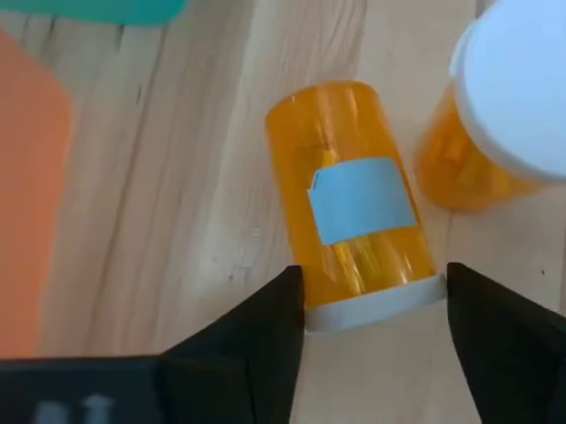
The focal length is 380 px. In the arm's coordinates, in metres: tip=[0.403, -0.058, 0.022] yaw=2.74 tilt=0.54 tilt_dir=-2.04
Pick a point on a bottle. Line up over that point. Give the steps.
Bottle: at (373, 278)
Going straight down, the gripper lands at: (373, 282)
Offset right in the image ≈ -0.001 m
Offset up in the image ≈ 0.001 m
Image right, in the arm's axes = (cos(yaw), sin(yaw)) = (cos(2.74), sin(2.74)) = (-0.920, 0.391)
Image up, in the arm's axes = (-sin(yaw), cos(yaw)) = (-0.391, -0.920)
Move = offset right × image right + offset up × image up = -0.001 × (-0.920, 0.391) + 0.001 × (-0.391, -0.920) = (0.001, -0.001) m
Goal = tip + move = (0.403, -0.058) + (0.001, -0.001) = (0.404, -0.059) m
Length of the move = √(0.001² + (-0.001)²) = 0.001 m
Lined up already (within 0.02 m)? 0.001 < 0.02, so yes
